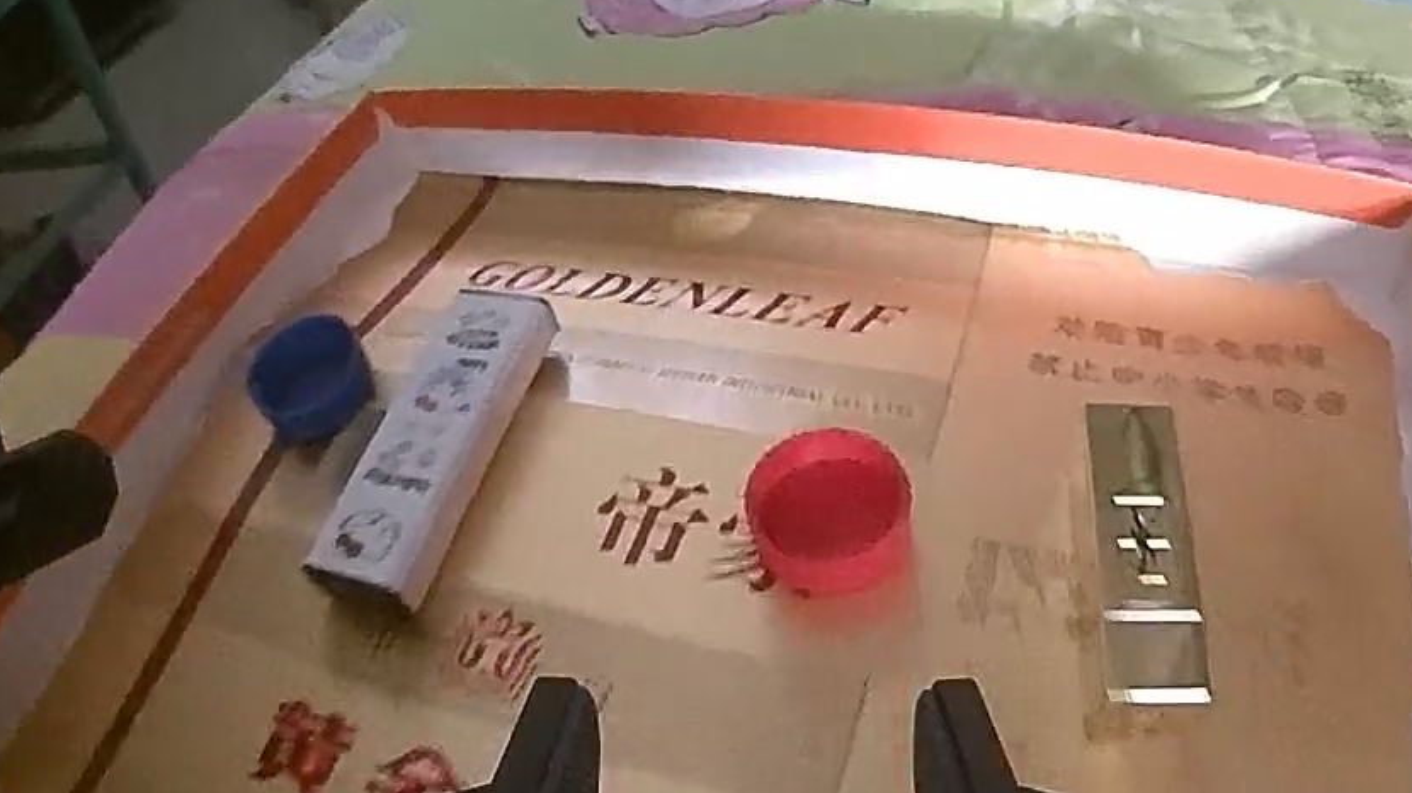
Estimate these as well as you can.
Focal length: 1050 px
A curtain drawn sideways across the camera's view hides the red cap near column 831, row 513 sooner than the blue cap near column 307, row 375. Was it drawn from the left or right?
right
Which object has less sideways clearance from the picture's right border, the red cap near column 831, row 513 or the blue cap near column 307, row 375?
the red cap
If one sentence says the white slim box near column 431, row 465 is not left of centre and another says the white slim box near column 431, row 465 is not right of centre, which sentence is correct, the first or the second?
the second
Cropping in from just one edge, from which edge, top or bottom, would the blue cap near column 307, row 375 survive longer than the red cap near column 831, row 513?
bottom
